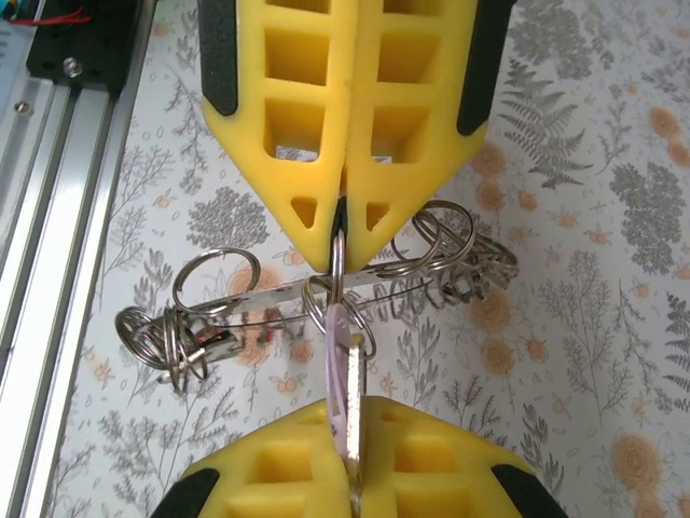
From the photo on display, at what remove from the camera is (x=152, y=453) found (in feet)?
0.911

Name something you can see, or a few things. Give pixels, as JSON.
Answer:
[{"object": "spare rings", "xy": [156, 336]}]

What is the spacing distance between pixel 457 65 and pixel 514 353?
1.064 feet

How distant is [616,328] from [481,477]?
1.278 feet

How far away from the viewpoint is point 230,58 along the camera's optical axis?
6.9cm

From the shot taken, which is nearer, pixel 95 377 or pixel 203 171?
pixel 95 377

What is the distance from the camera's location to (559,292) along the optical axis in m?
0.377

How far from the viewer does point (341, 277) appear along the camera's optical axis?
0.270ft

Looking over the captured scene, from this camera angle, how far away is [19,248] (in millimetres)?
300

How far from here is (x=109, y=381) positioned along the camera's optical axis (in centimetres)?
28.6

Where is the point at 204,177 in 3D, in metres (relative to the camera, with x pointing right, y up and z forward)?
(-0.118, 0.066, 0.344)

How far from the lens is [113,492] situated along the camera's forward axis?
0.876 ft

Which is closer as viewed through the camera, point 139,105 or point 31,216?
point 31,216

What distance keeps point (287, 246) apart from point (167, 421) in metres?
0.152

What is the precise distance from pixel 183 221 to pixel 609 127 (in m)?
0.446

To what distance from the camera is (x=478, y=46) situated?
7.1 cm

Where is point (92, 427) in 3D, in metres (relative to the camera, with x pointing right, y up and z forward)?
(-0.169, -0.112, 0.275)

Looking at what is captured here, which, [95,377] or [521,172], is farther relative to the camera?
[521,172]
